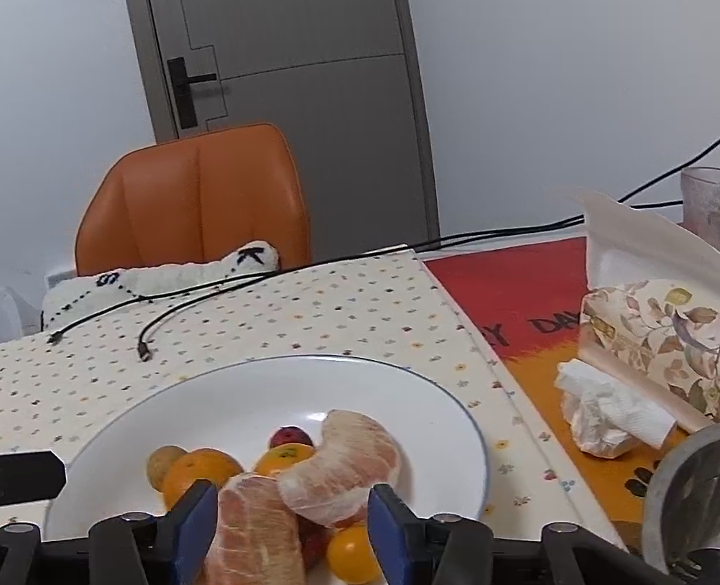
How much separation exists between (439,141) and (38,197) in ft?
4.36

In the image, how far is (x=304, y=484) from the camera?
200 mm

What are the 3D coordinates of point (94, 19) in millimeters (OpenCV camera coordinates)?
(-801, -908, 1412)

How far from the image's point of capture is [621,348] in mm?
305

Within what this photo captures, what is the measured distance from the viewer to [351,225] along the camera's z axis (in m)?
1.83

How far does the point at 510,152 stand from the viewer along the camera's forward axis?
1256mm

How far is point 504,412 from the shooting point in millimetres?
297

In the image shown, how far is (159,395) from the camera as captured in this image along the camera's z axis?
29.4 centimetres

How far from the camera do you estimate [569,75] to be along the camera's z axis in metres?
0.94

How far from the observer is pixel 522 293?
1.524 ft

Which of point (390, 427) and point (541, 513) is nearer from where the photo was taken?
point (541, 513)

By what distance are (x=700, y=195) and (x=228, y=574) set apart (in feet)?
1.19

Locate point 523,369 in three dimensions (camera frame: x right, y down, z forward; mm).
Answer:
(111, 49, 351)

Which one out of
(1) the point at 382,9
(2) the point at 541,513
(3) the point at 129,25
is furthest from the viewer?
(1) the point at 382,9

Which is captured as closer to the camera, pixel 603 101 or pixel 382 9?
pixel 603 101

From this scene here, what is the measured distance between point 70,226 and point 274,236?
1114 mm

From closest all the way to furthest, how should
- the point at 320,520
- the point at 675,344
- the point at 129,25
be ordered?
the point at 320,520 < the point at 675,344 < the point at 129,25

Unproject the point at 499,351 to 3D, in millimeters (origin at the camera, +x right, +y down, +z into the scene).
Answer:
(100, 40, 377)

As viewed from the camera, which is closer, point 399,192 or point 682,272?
point 682,272

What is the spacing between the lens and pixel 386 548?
10.3cm

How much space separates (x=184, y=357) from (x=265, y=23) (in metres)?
1.45

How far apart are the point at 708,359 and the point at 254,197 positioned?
2.531 ft

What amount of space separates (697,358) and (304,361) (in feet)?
0.74
